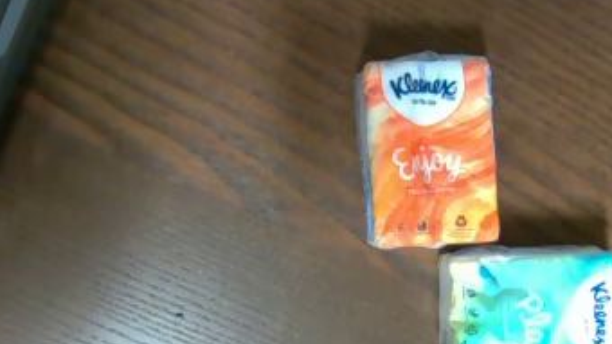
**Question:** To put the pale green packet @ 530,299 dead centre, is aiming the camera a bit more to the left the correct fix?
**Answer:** No

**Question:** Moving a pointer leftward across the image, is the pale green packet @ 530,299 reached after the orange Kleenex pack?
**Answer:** No

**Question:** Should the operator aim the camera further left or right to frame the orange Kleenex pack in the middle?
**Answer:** Right

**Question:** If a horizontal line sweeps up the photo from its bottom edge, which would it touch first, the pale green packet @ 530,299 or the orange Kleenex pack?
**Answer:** The pale green packet

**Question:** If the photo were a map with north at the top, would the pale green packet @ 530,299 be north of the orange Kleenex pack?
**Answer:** No

